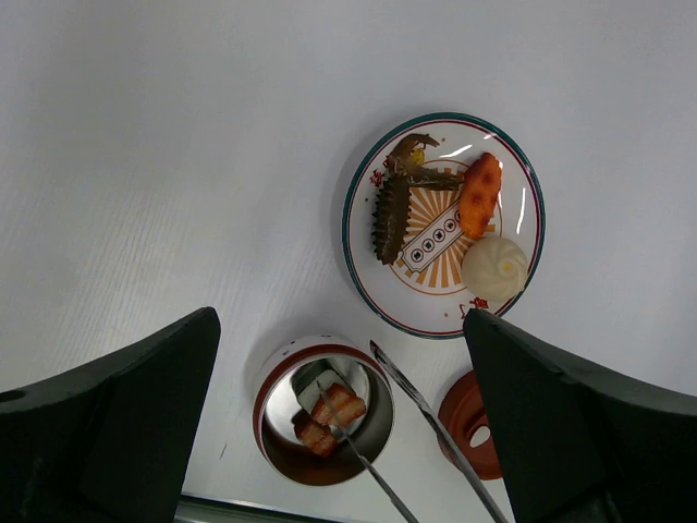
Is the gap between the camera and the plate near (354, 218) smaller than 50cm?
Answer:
yes
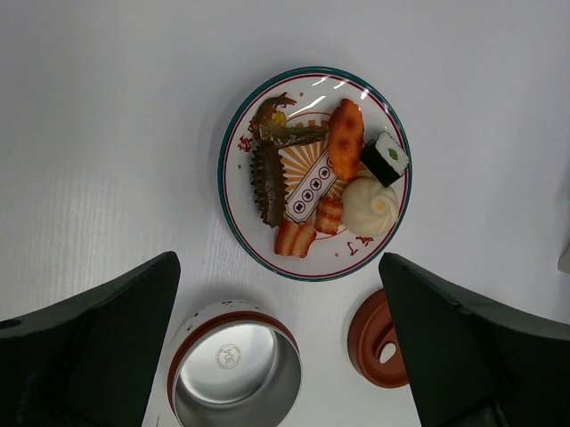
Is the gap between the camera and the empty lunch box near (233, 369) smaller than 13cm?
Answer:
no
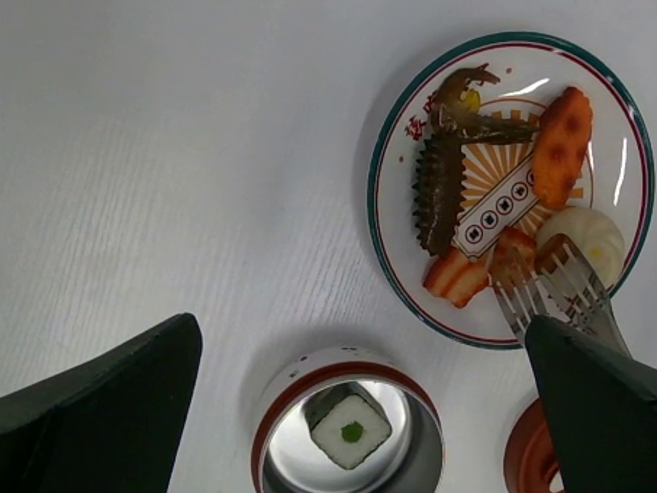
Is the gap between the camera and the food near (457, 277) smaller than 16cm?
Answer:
no
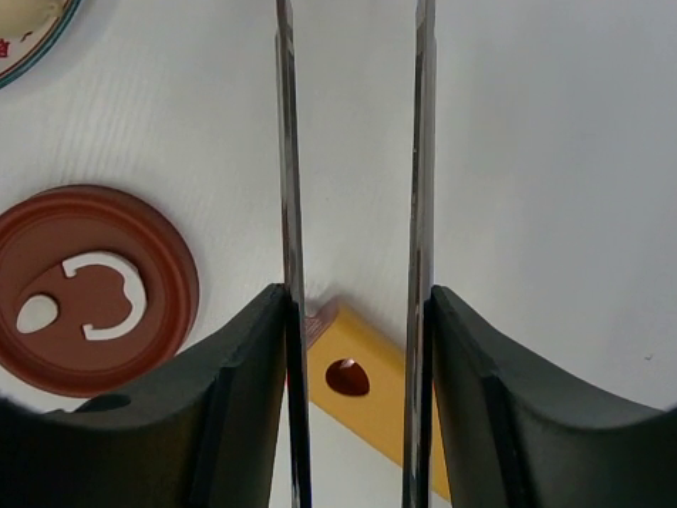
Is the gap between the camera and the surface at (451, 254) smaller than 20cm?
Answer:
no
